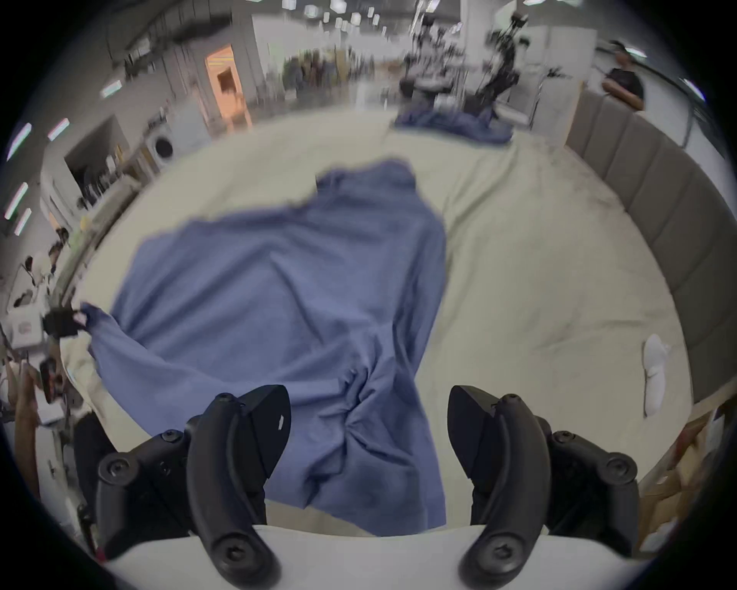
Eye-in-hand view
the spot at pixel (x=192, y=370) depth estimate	17.7 centimeters
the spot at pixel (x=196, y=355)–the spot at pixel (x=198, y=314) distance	5.2 centimeters
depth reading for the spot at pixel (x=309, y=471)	12.7 centimeters
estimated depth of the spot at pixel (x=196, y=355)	18.5 centimeters
